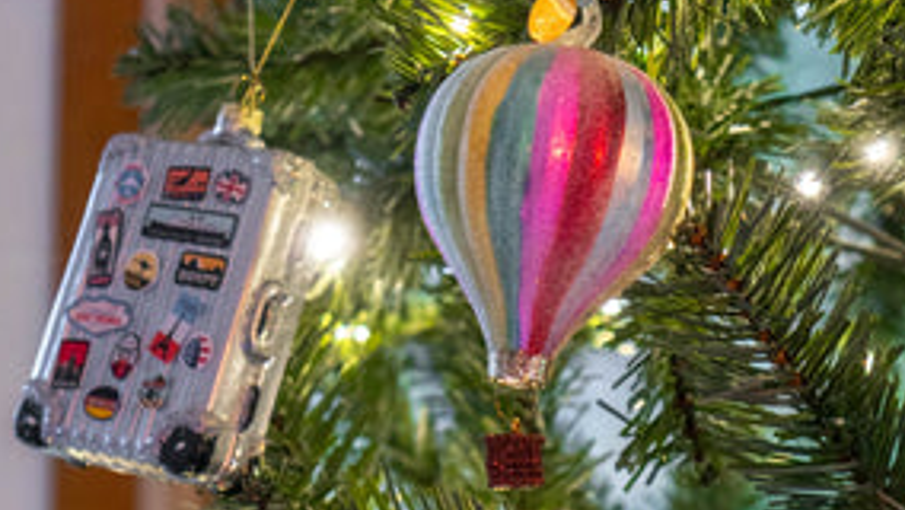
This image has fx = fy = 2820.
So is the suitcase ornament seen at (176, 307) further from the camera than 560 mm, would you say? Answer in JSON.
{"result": true}
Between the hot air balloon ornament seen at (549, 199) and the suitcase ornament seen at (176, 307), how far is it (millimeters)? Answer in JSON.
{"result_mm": 131}
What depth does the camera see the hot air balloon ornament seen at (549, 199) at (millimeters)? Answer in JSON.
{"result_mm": 668}
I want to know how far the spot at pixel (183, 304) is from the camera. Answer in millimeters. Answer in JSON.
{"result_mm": 749}
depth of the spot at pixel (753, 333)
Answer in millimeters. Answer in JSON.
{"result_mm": 702}
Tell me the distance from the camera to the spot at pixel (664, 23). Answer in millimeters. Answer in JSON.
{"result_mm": 733}
